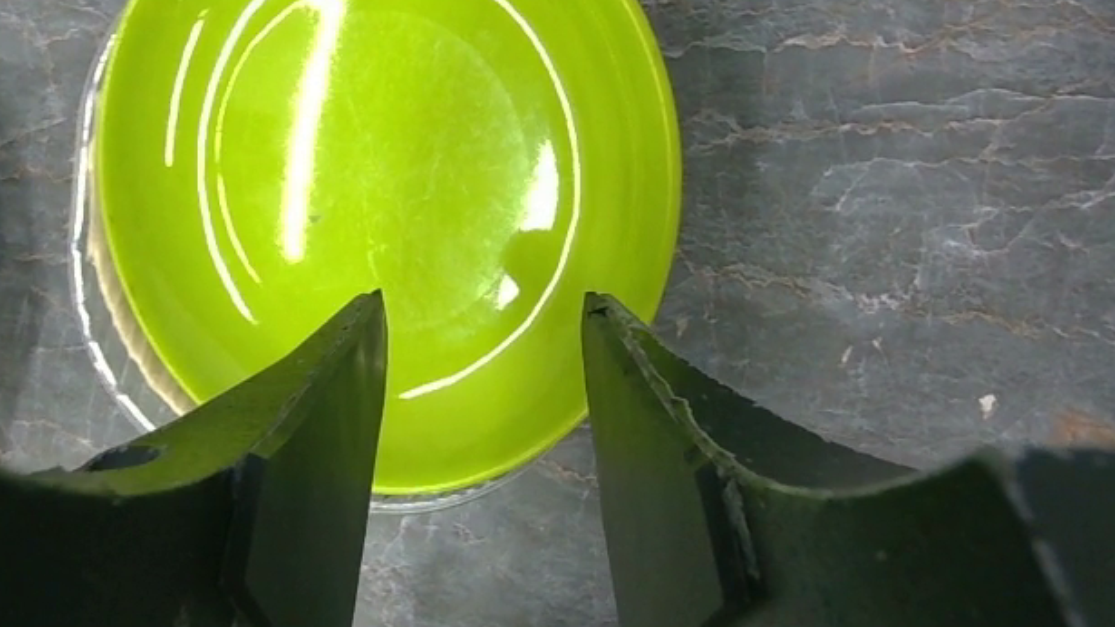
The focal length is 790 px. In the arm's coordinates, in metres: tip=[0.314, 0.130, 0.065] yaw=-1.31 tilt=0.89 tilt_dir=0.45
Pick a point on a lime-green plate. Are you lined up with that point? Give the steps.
Lime-green plate: at (390, 115)
Spot straight below the gripper: (520, 288)
Offset right in the picture ≈ -0.033 m
Offset up in the picture ≈ 0.042 m
Picture right, in the arm's axes = (cos(yaw), sin(yaw)) = (cos(-1.31), sin(-1.31)) = (0.258, -0.966)
Picture up, in the arm's axes = (-sin(yaw), cos(yaw)) = (0.966, 0.258)
Move = offset right × picture right + offset up × picture up = -0.033 × (0.258, -0.966) + 0.042 × (0.966, 0.258) = (0.032, 0.043) m
Goal = tip + move = (0.314, 0.130) + (0.032, 0.043) = (0.346, 0.173) m
Distance to move = √(0.032² + 0.043²) = 0.054 m
Lined up (within 0.02 m)? 0.054 ≥ 0.02, so no
